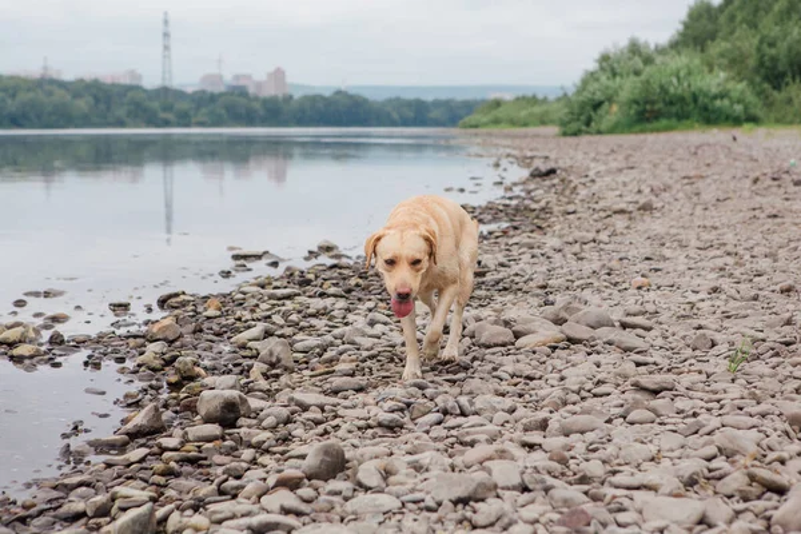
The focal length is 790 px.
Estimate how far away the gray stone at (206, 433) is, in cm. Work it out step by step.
Endpoints: (185, 433), (222, 432)
Real size ≈ 26.4 cm
Apparent size = √((222 − 185)² + (433 − 432)²) = 37 px
Depth = focal length × real size / apparent size = 790 × 26.4 / 37 = 563.7 cm
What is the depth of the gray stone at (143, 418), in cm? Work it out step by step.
Endpoints: (117, 434), (159, 406)
Real size ≈ 36.8 cm
Apparent size = √((159 − 117)² + (434 − 406)²) = 50 px
Depth = focal length × real size / apparent size = 790 × 36.8 / 50 = 581.4 cm
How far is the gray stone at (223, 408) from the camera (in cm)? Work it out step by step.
Endpoints: (196, 408), (250, 408)
Real size ≈ 40.4 cm
Apparent size = 250 − 196 = 54 px
Depth = focal length × real size / apparent size = 790 × 40.4 / 54 = 591.0 cm
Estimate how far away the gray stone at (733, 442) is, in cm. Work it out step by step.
Endpoints: (715, 444), (757, 440)
Real size ≈ 23.9 cm
Apparent size = √((757 − 715)² + (444 − 440)²) = 42 px
Depth = focal length × real size / apparent size = 790 × 23.9 / 42 = 449.5 cm
